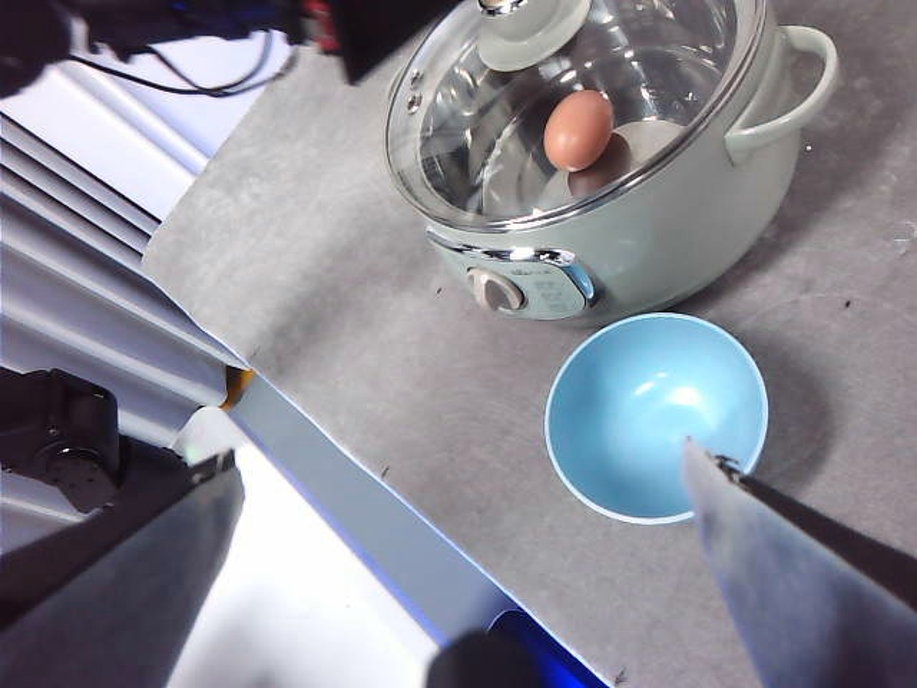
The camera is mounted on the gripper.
Would the lid come within reach after the fingertips travel 30 inches straight toward it? Reply YES or NO.
YES
Gripper stays still; the egg moves. Left or right in the image to align?
Left
Tell me: does a rightward step of the gripper take it toward the steamer? Reply YES or NO.
YES
Would the plate located at (658, 416) need to move right or left in this photo to end up aligned with the gripper?
Left
Which vertical image direction gets the gripper out of the way of the egg?
Down
Answer down or up: on screen, which way is the plate located at (658, 416) from the egg?
Down
